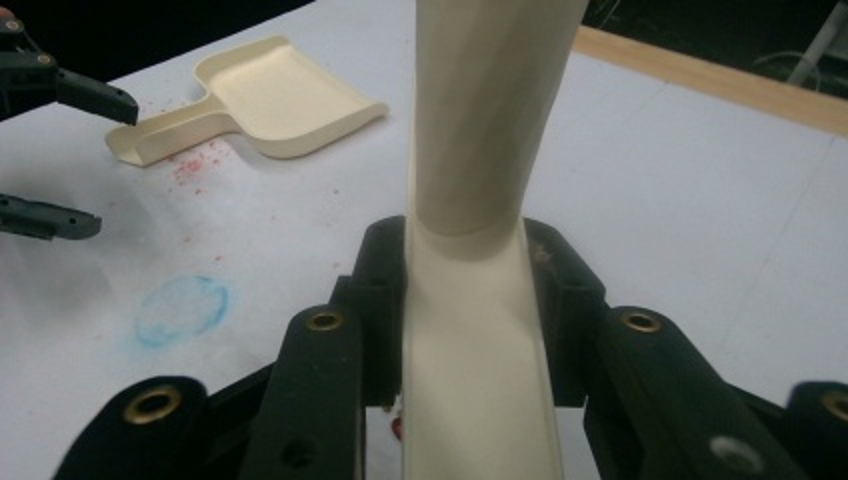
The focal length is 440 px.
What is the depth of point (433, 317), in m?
0.084
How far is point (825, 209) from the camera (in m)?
0.263
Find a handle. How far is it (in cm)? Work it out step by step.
Location: (175, 131)
Edge pixels: (113, 153), (227, 112)
Apparent span = √((227 − 113)² + (153 − 112)²) = 121 px
True span ≈ 8.8 cm
Distance = focal length × true span ÷ apparent span = 440 × 8.8 ÷ 121 = 32.0 cm
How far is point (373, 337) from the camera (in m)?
0.078
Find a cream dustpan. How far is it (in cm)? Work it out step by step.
Location: (275, 101)
Edge pixels: (110, 148), (338, 80)
Apparent span = √((338 − 110)² + (148 − 80)²) = 238 px
True span ≈ 18.4 cm
Distance = focal length × true span ÷ apparent span = 440 × 18.4 ÷ 238 = 34.0 cm
